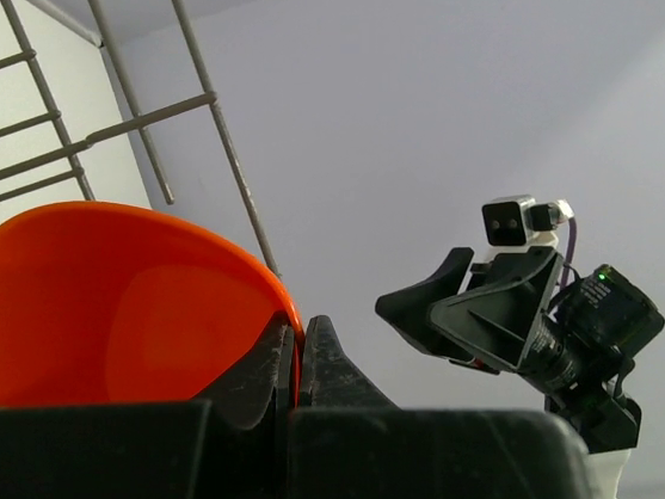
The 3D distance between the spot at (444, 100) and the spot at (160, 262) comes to 70.2 cm.
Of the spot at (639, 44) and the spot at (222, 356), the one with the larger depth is the spot at (639, 44).
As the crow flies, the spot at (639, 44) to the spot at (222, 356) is 87.3 cm.
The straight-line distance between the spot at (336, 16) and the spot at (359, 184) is 27.0 cm.
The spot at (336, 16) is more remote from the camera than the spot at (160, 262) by 60.5 cm.
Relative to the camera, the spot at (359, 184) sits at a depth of 78.4 cm.
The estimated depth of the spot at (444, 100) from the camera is 77.0 cm.
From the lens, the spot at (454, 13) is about 76.0 cm away.
